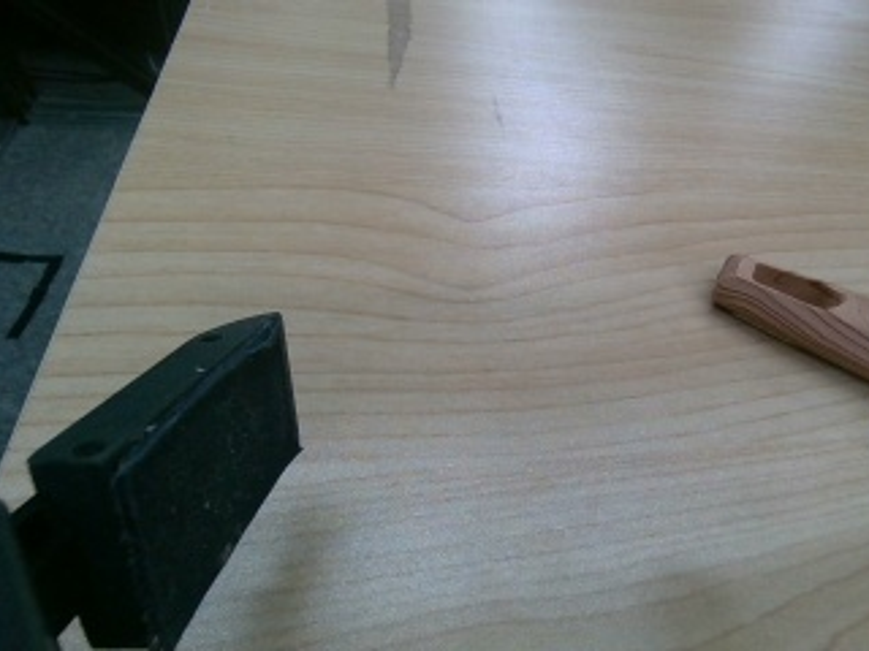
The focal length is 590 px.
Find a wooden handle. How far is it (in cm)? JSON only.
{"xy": [821, 318], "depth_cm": 14.3}
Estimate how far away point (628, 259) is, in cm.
16.2
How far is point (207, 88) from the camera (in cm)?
18.0
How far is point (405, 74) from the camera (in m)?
0.20
